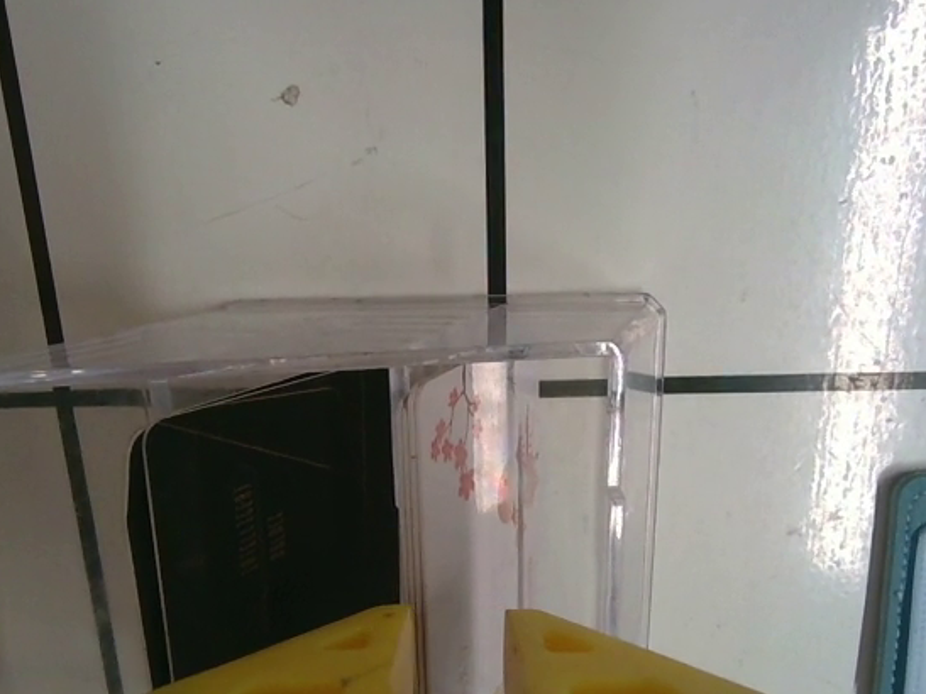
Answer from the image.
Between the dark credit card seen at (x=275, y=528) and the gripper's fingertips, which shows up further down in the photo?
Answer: the gripper's fingertips
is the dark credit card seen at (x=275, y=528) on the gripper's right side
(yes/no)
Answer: no
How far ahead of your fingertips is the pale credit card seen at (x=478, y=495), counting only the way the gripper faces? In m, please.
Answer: ~0.028 m
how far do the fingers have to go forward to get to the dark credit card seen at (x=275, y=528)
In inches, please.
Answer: ~0.8 in
